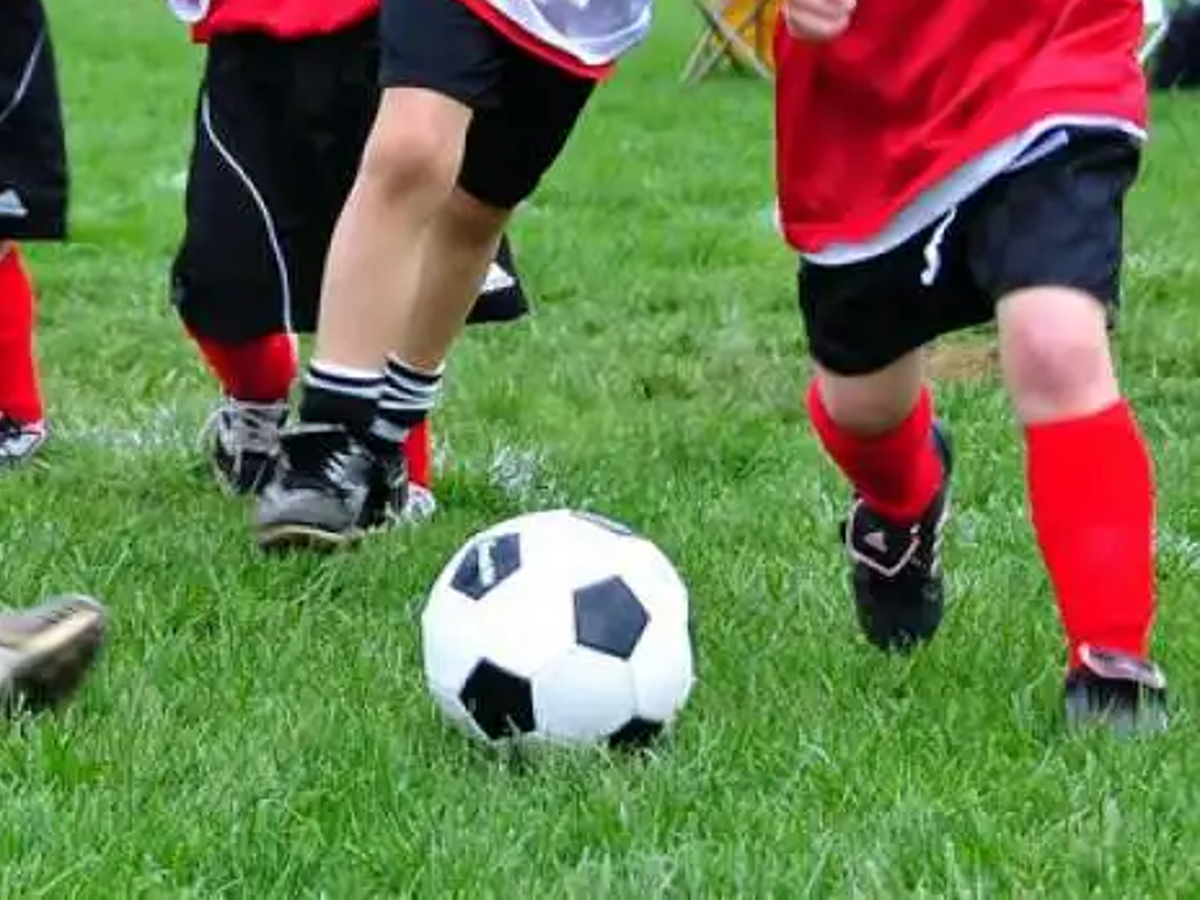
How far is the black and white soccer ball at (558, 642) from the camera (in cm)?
764.5
